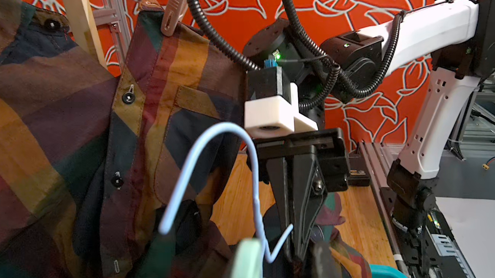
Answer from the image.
In image terms, to be aligned with the gripper, the paler clothespin near <177, 6> must travel to the right.
compared to the paler clothespin near <177, 6>, the plaid shirt near <50, 150> is more to the left in this shot.
Along the image's vertical axis, the plaid shirt near <50, 150> is displaced from the paler clothespin near <177, 6> in this direction: down.
